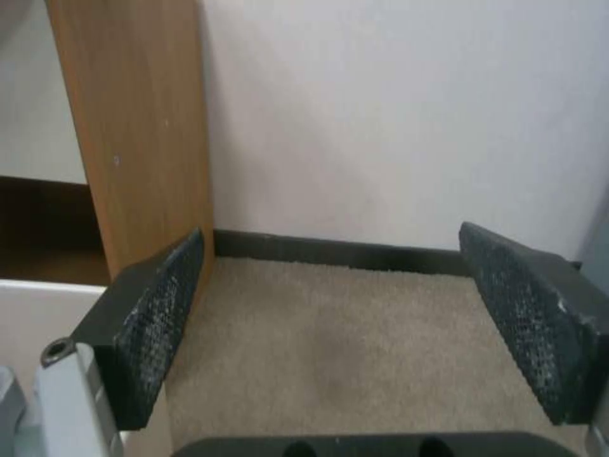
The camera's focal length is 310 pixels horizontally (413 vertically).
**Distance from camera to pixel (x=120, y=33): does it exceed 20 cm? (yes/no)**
yes

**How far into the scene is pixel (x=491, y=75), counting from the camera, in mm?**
579 mm

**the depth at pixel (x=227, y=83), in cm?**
60.4 cm

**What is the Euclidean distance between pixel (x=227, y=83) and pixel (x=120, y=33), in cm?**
26.8 cm

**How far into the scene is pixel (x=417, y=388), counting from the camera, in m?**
0.533 m

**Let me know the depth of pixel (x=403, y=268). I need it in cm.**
73.8 cm

